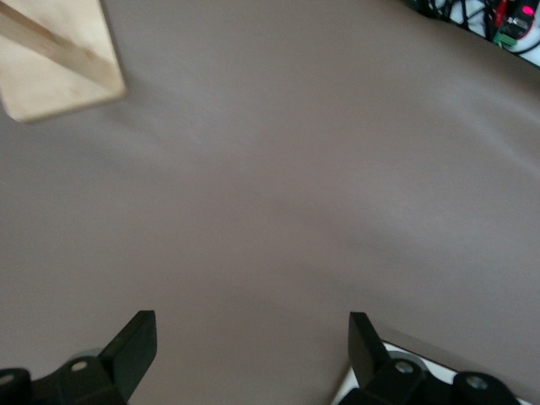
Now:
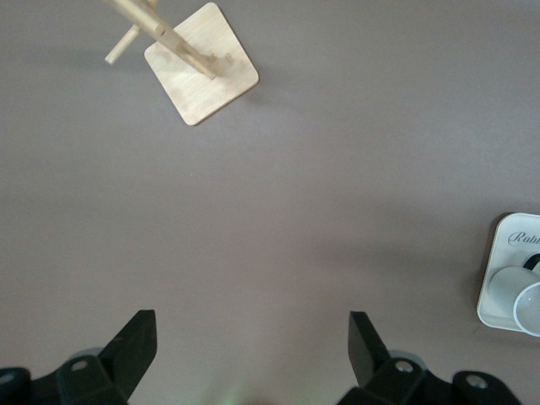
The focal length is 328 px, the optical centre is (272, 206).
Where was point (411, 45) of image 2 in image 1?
[321, 112]
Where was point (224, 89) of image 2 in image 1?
[72, 88]
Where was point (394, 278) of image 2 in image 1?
[232, 380]
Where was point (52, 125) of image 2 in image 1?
out of view
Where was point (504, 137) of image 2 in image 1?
[396, 252]
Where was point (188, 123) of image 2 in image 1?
[12, 116]
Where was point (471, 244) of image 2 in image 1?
[329, 362]
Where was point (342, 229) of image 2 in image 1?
[183, 306]
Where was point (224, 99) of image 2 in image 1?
[70, 100]
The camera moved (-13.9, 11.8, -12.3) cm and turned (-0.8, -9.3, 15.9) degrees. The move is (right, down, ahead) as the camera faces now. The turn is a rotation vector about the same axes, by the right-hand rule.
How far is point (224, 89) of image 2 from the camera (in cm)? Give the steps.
In image 1: (72, 88)
Lens distortion: small
Corrected for the turn = (72, 88) rotated by (0.8, 9.3, -15.9) degrees = (115, 141)
Shift in x = 115 - 224 = -109 px
Pixels from centre = 115 - 272 = -157 px
Depth = (focal length × move right - pixels from centre × move ahead) / shift = (328 × (-13.9) - (-157) × (-12.3)) / (-109) = (-4559.2 - 1931.1) / (-109) = -6490.3 / (-109) = 59.5 cm
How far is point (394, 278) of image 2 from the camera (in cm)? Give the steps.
In image 1: (232, 380)
Lens distortion: small
Corrected for the turn = (232, 380) rotated by (0.8, 9.3, -15.9) degrees = (333, 372)
Shift in y = 372 - 278 = 94 px
Pixels from centre = 372 - 206 = 166 px
Depth = (focal length × move down - pixels from centre × move ahead) / shift = (328 × 11.8 - 166 × (-12.3)) / 94 = (3870.4 - (-2041.8)) / 94 = 5912.2 / 94 = 62.9 cm
